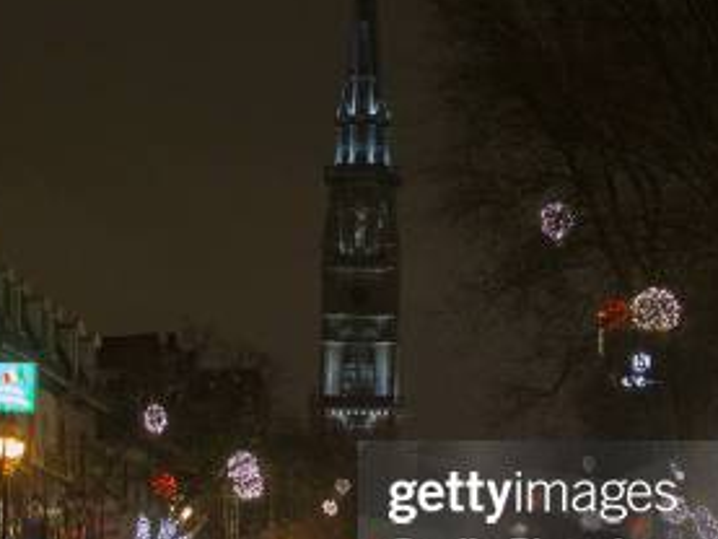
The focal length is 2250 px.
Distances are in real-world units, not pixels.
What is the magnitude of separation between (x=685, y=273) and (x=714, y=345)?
64.0 inches

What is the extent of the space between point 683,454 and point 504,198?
12.1 m

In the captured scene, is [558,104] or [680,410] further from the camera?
[680,410]

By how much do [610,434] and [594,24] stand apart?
2944 cm

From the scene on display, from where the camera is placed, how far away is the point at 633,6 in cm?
3879

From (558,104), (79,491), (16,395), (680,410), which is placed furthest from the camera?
(79,491)

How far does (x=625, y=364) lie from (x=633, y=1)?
6669 millimetres

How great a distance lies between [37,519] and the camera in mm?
68177

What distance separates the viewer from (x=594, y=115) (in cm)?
3926

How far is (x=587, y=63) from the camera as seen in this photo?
128 feet

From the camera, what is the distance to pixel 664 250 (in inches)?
1542

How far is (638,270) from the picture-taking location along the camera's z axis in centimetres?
4187

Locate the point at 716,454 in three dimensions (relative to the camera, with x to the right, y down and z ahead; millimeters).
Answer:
(8221, 4275, 52333)

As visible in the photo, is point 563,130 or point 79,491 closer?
point 563,130

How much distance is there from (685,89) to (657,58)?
77 cm

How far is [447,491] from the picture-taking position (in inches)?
2702

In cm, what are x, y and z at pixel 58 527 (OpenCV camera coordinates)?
(-969, 832, 7199)

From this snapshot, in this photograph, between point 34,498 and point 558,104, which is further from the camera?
point 34,498

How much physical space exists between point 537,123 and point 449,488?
85.0 ft

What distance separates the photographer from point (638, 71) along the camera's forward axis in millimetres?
38950

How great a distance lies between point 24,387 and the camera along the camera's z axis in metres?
59.5

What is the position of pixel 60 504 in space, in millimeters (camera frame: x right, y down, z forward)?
(-9836, 7747, 73749)

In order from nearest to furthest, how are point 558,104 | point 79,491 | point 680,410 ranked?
point 558,104 → point 680,410 → point 79,491
